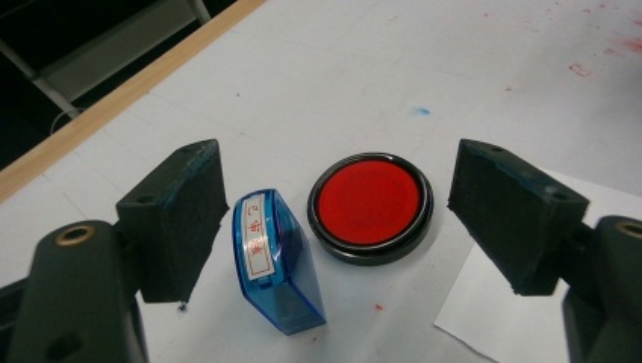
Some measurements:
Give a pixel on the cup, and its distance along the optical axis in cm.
Not in frame.

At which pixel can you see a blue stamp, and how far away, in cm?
x=277, y=260, 12.3 cm

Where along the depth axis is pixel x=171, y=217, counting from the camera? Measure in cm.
7.5 cm.

